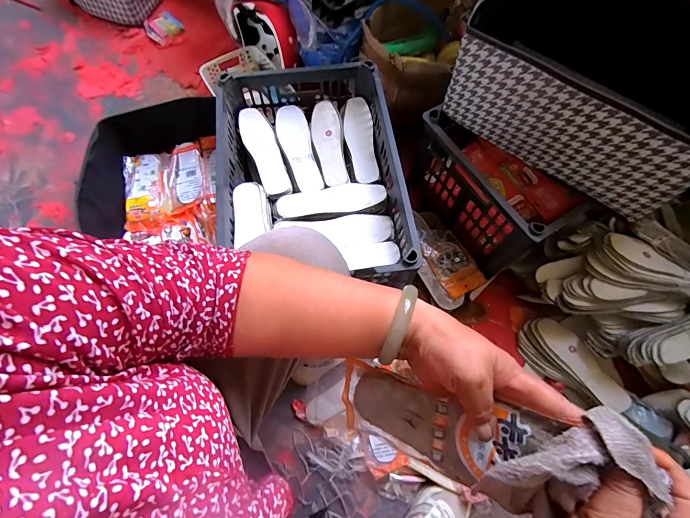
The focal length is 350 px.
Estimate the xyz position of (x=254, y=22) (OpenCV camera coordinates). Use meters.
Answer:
(-0.262, -0.682, 1.001)

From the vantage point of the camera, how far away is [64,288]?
0.189 meters

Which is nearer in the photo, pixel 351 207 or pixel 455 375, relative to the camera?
pixel 455 375

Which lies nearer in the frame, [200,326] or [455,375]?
[455,375]

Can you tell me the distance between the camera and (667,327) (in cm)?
65.2

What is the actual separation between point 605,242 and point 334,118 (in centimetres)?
62.5

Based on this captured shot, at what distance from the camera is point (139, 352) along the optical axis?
23.8 centimetres

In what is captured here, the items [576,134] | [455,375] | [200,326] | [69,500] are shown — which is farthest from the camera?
[576,134]

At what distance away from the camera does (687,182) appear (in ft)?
1.657

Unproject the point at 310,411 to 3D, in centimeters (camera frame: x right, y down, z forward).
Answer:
(-7.3, 32.7, 74.4)

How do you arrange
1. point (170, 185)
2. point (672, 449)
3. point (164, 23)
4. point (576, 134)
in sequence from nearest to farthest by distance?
point (576, 134) < point (672, 449) < point (170, 185) < point (164, 23)

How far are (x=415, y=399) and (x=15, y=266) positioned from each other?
29.2cm

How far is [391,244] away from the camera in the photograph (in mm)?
676

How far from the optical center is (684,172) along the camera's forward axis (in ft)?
1.627

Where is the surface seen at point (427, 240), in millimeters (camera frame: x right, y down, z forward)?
(199, -46, 839)

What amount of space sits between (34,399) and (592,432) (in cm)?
31.4

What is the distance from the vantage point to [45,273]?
0.607 feet

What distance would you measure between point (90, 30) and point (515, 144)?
151.7 centimetres

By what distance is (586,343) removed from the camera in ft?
2.464

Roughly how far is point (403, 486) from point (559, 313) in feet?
1.705

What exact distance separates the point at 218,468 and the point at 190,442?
0.030 metres

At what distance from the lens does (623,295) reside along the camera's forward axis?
0.677m

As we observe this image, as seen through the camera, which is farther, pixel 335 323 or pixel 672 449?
pixel 672 449
